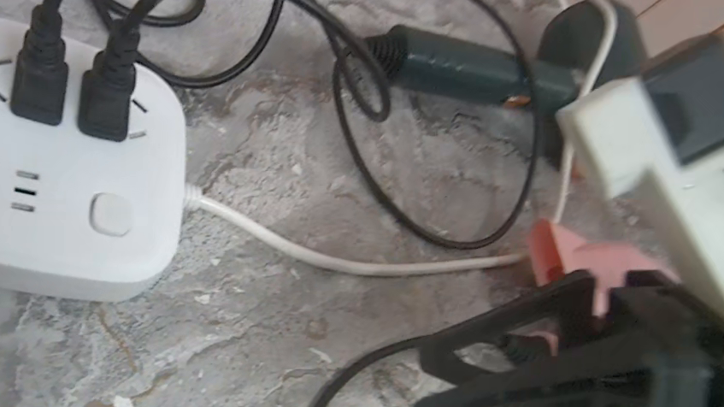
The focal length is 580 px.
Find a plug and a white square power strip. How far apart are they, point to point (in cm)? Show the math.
Plug: at (109, 79), depth ≈ 21.1 cm
White square power strip: at (47, 211), depth ≈ 21.3 cm
Gap in the image plane ≈ 5.1 cm
Depth gap = 21.3 - 21.1 = 0.2 cm
Distance = sqrt(gap in the image plane^2 + depth gap^2) = sqrt(5.1^2 + 0.2^2) = 5.1 cm
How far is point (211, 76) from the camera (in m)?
0.292
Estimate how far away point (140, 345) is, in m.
0.247
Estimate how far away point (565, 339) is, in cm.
23.5
